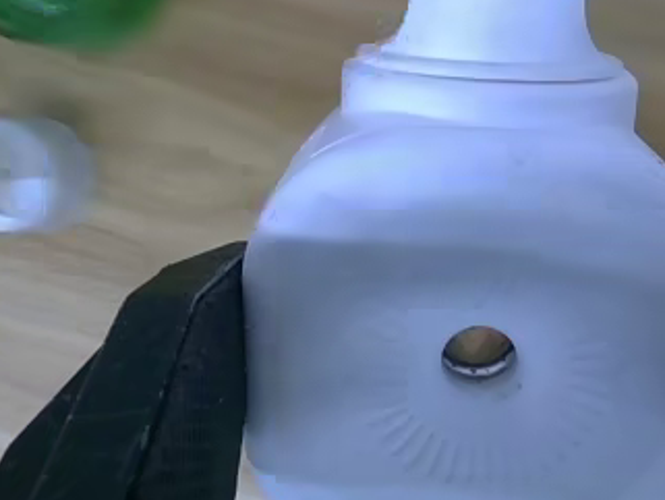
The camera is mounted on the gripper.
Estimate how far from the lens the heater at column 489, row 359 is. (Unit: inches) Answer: I'd estimate 3.6 inches.
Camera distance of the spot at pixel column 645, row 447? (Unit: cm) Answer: It's roughly 9.1 centimetres from the lens.
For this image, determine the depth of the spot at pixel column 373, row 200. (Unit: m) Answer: Close to 0.086 metres.
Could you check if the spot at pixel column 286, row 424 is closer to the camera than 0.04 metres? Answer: no
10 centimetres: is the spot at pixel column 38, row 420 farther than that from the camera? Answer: no
